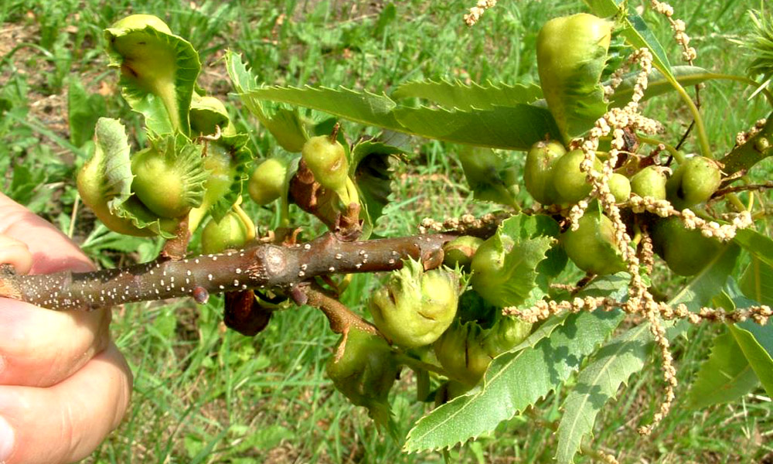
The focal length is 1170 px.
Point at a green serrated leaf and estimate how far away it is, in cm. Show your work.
Position in the image: (423, 116)
Opposite edges: (247, 93), (556, 134)
Size in pixels = sqrt((556 - 247)^2 + (134 - 93)^2) = 312 px
Physical size: about 8.1 cm
Depth = focal length * physical size / size in pixels = 1170 * 8.1 / 312 = 30.4 cm
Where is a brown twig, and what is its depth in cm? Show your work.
Position in the image: (336, 312)
Opposite edges: (303, 289), (379, 335)
Size in pixels = sqrt((379 - 303)^2 + (335 - 289)^2) = 89 px
Physical size: about 2.4 cm
Depth = focal length * physical size / size in pixels = 1170 * 2.4 / 89 = 31.6 cm
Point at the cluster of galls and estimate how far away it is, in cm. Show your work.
Position in the image: (623, 184)
Opposite edges: (524, 182), (719, 241)
Size in pixels = sqrt((719 - 524)^2 + (241 - 182)^2) = 204 px
Physical size: about 5.0 cm
Depth = focal length * physical size / size in pixels = 1170 * 5.0 / 204 = 28.7 cm
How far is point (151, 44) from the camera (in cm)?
28.9
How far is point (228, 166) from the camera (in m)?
0.297
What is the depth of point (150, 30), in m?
0.285
